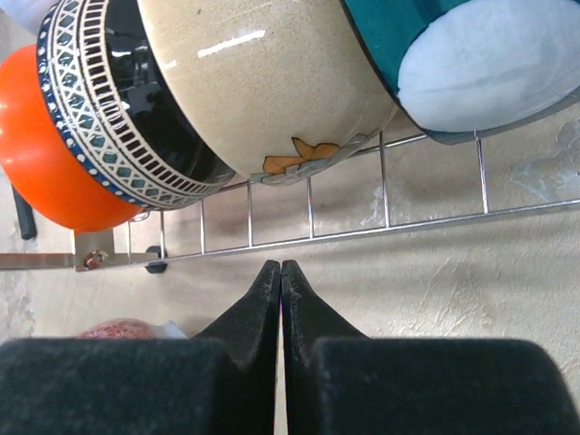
Which has the larger distance to the camera, the surface at 157,202 or the surface at 250,103? Answer: the surface at 157,202
Which is nearest the camera out of the surface at 213,291 and the surface at 547,142? Answer: the surface at 547,142
The surface at 213,291 from the surface at 250,103, distance in cm? Answer: 20.7 centimeters
How much distance separates the camera from the surface at 76,49 in cm? Answer: 15.1 centimeters
Depth-wise, the surface at 239,290 or the surface at 352,267: which comes first? Answer: the surface at 352,267
